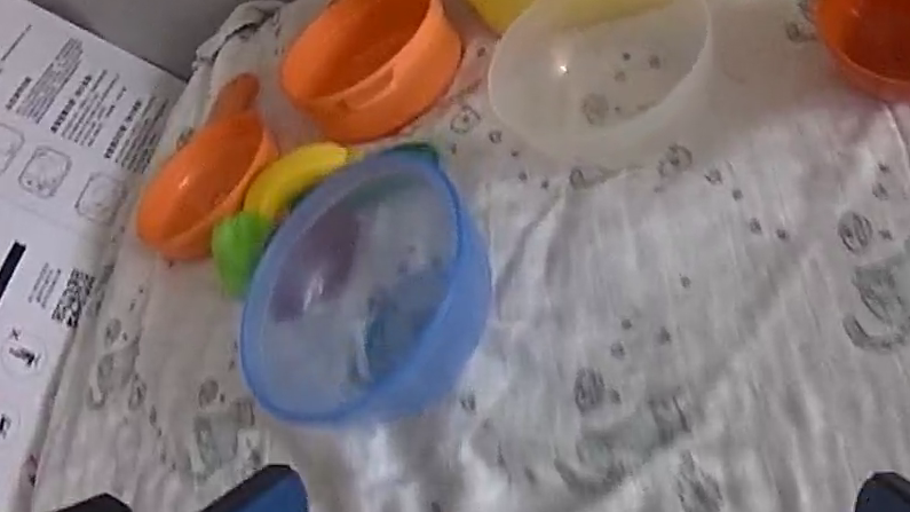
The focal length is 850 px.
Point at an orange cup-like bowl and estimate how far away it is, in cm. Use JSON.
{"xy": [358, 46], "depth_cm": 44.9}
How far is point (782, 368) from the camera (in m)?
0.259
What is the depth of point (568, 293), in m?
0.306
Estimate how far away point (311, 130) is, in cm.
43.3
